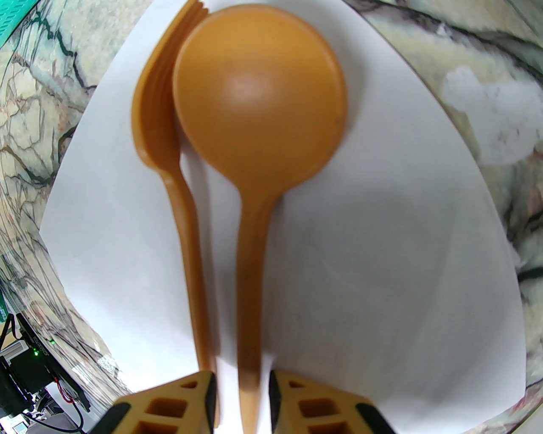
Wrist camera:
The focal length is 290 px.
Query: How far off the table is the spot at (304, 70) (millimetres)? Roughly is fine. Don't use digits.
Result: Sixteen millimetres
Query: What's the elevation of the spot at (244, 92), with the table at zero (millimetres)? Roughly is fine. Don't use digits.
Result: Sixteen millimetres
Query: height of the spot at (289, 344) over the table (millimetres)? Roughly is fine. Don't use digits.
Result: Zero millimetres
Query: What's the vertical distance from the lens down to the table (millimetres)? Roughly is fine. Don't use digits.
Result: Sixty-eight millimetres
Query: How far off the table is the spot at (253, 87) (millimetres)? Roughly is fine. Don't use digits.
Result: Sixteen millimetres
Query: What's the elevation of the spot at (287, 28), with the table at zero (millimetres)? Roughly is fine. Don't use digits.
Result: Eighteen millimetres
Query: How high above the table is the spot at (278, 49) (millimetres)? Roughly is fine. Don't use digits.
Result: Seventeen millimetres
